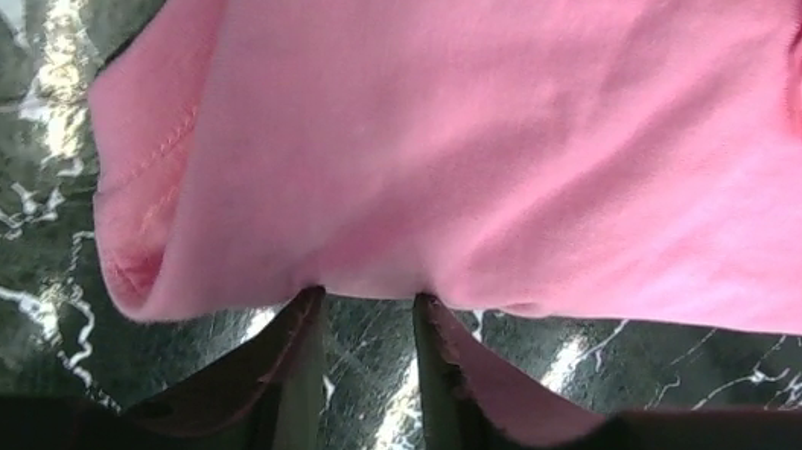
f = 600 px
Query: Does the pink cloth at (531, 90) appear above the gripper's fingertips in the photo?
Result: Yes.
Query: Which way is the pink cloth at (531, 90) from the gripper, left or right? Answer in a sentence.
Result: For the pink cloth at (531, 90), it's right.
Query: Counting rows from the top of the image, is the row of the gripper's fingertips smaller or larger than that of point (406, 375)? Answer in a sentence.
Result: The row number is smaller for the gripper's fingertips.
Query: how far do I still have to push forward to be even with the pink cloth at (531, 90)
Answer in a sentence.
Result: That'd be 25 millimetres.
